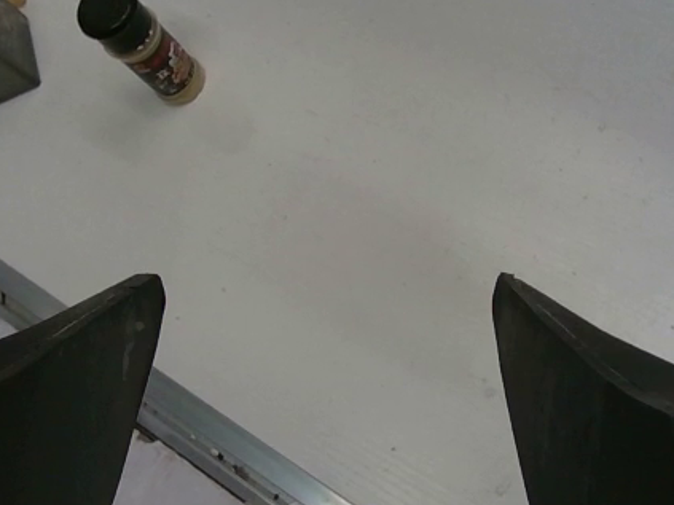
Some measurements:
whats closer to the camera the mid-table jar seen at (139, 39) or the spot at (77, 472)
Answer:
spot at (77, 472)
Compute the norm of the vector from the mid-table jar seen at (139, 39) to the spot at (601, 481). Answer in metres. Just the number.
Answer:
0.386
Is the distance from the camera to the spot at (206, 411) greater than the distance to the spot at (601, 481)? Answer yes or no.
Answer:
yes
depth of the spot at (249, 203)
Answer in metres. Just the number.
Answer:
0.444
